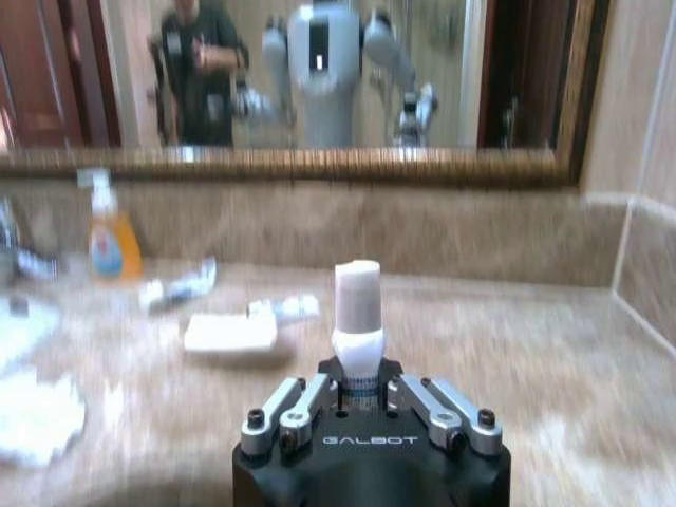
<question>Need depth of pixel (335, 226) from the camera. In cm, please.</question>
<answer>64 cm</answer>
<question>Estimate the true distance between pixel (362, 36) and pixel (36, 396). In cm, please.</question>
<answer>127 cm</answer>
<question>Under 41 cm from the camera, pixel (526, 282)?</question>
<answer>no</answer>
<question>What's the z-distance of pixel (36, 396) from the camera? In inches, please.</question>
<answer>16 in</answer>
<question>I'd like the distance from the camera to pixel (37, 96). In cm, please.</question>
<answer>213 cm</answer>
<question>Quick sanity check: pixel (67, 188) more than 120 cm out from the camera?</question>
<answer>no</answer>
